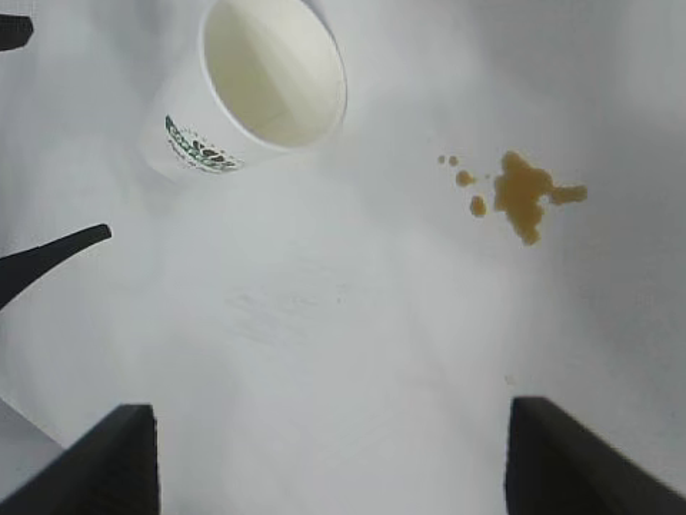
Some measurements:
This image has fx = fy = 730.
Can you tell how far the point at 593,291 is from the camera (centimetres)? Approximately 29.3cm
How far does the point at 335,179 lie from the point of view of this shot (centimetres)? Approximately 38.2cm
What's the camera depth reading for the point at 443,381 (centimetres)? Approximately 34.5cm
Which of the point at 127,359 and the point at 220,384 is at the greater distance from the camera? The point at 127,359
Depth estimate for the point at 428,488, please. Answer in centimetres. Approximately 35.5cm
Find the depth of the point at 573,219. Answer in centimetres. Approximately 29.5cm
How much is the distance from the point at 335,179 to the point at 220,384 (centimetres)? Approximately 15.9cm
